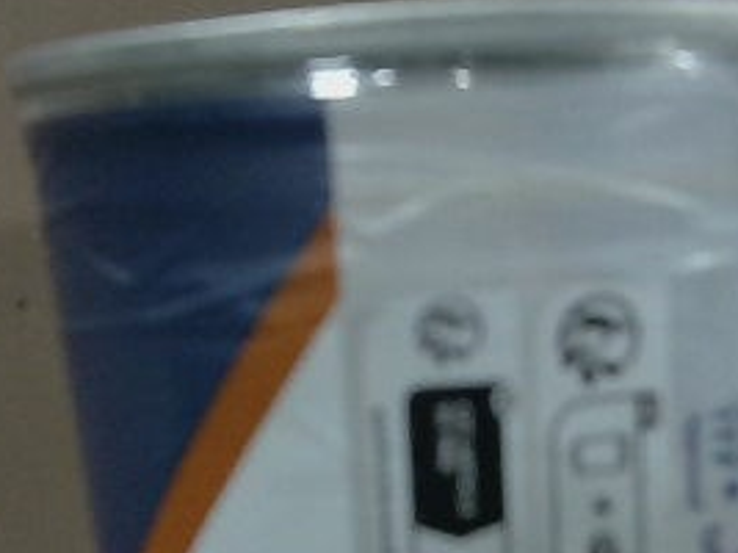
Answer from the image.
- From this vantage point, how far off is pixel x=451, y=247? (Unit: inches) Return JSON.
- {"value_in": 4.5}
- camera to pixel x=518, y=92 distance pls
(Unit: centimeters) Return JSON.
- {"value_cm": 11.8}
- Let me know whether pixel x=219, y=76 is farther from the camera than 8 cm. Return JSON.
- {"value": true}
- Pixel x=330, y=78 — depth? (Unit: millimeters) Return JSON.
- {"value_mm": 116}
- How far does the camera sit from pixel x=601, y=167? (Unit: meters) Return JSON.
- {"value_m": 0.120}
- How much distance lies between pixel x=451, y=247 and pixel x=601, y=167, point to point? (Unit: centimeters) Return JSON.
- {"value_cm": 1.7}
